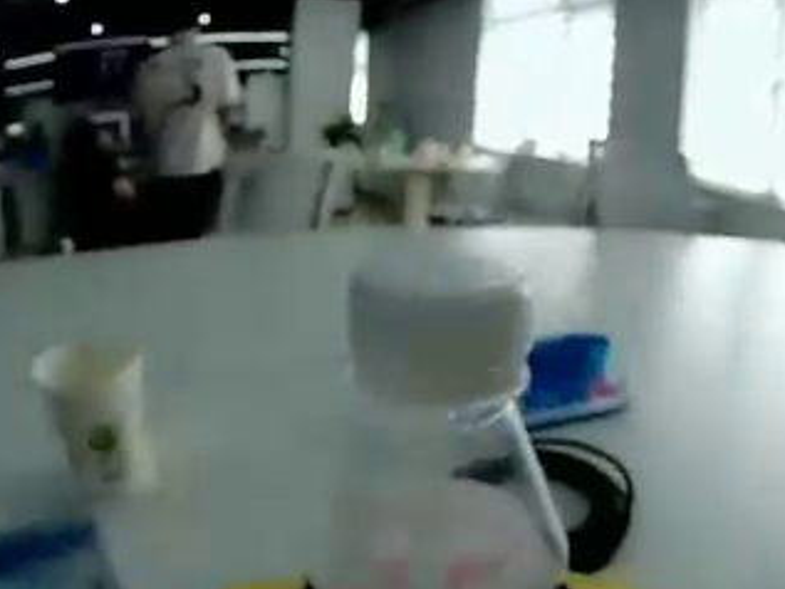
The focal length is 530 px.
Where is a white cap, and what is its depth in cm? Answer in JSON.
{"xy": [439, 320], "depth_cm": 8.2}
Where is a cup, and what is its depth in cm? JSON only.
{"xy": [92, 384], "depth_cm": 23.4}
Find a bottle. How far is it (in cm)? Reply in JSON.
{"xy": [449, 545], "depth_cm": 8.4}
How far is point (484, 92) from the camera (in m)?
4.019
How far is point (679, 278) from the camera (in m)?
0.859
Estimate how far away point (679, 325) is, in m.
0.614
